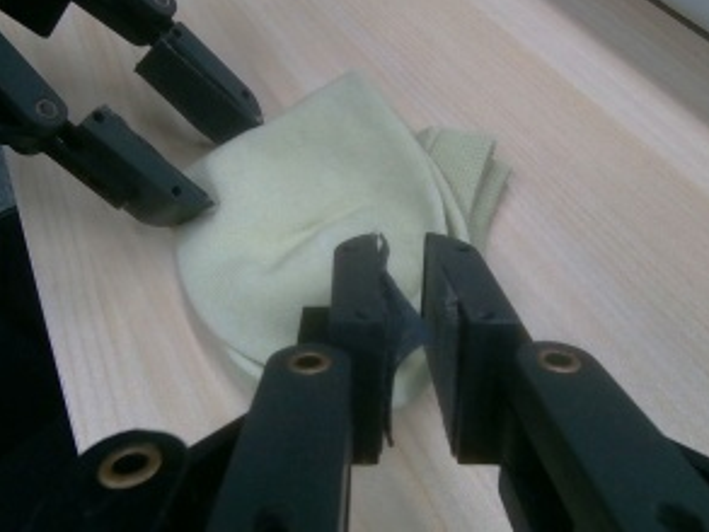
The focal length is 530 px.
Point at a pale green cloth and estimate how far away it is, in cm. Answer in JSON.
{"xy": [330, 175], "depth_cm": 15.9}
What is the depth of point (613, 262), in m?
0.15
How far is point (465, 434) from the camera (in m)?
0.07
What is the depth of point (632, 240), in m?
0.15
